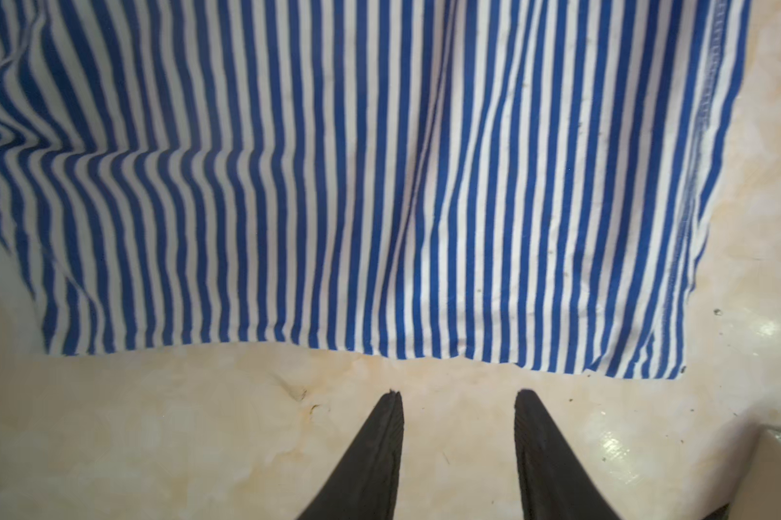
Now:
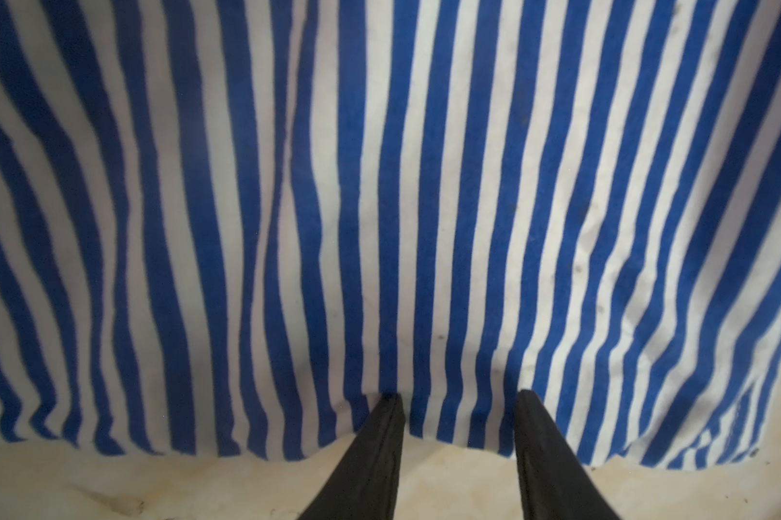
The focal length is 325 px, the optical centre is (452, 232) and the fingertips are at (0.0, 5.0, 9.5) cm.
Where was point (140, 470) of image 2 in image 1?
[310, 369]
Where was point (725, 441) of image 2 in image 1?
[659, 359]
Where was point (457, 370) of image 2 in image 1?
[489, 313]
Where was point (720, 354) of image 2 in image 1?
[641, 300]
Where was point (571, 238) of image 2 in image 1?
[545, 235]
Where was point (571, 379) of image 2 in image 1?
[556, 320]
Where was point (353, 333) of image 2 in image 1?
[434, 293]
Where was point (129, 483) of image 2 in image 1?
[302, 377]
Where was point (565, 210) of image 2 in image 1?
[539, 220]
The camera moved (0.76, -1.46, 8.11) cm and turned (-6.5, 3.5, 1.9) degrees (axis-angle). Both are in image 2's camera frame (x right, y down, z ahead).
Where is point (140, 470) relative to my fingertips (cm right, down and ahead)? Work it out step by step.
Same point in image 1: (310, 369)
Lens distortion: small
With the camera's turn undone = (310, 369) rotated by (6.5, -3.5, -1.9) degrees = (296, 335)
Parallax in x = 296 − 140 = 156 px
Pixels from centre = 296 − 452 = -156 px
Depth = (focal length × move right − pixels from centre × move ahead) / parallax = (325 × 0.76 − (-156) × 8.11) / 156 = (247 − (-1265.16)) / 156 = 1512.16 / 156 = 9.7 cm
Right of the camera ≈ -9.4 cm
Down from the camera ≈ 6.7 cm
From the fingertips = (right, down, depth) − fingertips = (-9.4, 6.7, 9.7) − (0.0, 5.0, 9.5) = (-9.4, 1.7, 0.2) cm
Between the fingers? no
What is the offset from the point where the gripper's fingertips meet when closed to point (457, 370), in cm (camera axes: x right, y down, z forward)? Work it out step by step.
Same point in image 1: (489, 313)
Lens distortion: small
With the camera's turn undone = (489, 313) rotated by (6.5, -3.5, -1.9) degrees = (470, 274)
Parallax in y = 274 − 370 = -96 px
Pixels from centre = 274 − 232 = 42 px
Depth = (focal length × move down − pixels from centre × move ahead) / parallax = (325 × (-1.46) − 42 × 8.11) / (-96) = (-474.5 − 340.62) / (-96) = -815.12 / (-96) = 8.5 cm
Right of the camera ≈ 0.1 cm
Down from the camera ≈ 3.4 cm
From the fingertips = (right, down, depth) − fingertips = (0.1, 3.4, 8.5) − (0.0, 5.0, 9.5) = (0.1, -1.6, -1.0) cm
Between the fingers? no
